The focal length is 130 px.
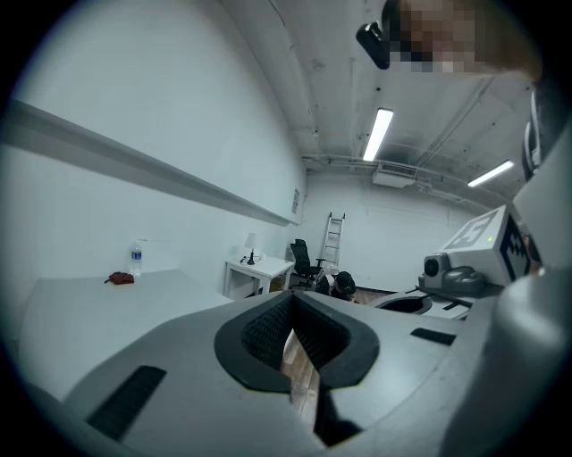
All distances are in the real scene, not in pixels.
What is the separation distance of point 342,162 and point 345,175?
62.7cm

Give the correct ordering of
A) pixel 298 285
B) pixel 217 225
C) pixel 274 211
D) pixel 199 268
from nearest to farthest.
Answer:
pixel 199 268 → pixel 217 225 → pixel 274 211 → pixel 298 285

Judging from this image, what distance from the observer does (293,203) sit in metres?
2.787

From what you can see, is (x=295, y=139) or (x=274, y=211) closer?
(x=274, y=211)

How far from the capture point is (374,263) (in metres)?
2.966

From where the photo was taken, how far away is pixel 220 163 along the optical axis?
914 mm

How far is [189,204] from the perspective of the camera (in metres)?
0.875

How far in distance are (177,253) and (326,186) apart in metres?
3.513

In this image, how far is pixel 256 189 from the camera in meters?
1.451

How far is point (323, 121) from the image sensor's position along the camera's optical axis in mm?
1964

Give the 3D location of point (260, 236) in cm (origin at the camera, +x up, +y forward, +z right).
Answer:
(-15.6, 200.1, -40.6)

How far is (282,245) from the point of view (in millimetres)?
2972

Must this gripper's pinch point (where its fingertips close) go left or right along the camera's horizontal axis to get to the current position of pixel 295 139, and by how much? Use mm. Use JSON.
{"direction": "right", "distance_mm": 147}

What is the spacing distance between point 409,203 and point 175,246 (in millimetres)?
4618

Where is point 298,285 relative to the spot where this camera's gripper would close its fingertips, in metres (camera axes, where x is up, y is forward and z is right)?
(-1.230, 2.685, 0.225)

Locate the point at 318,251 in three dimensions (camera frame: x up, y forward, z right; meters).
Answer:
(-0.635, 3.381, 0.804)

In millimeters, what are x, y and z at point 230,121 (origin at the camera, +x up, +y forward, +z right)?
(858, 883, -466)

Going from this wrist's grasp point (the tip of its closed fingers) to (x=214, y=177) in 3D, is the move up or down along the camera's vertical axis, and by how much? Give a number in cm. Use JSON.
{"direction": "up", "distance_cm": 42.2}

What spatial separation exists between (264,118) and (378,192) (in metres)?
3.239

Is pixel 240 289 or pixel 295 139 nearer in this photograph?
pixel 240 289

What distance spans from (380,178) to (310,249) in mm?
2476

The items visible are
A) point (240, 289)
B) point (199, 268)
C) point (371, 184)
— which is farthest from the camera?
point (371, 184)

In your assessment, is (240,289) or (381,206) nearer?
(240,289)

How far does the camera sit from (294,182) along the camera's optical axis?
8.770 feet

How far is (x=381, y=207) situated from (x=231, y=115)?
3.641m

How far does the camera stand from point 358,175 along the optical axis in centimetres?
328.1

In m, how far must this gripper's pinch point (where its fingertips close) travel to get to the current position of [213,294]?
0.777
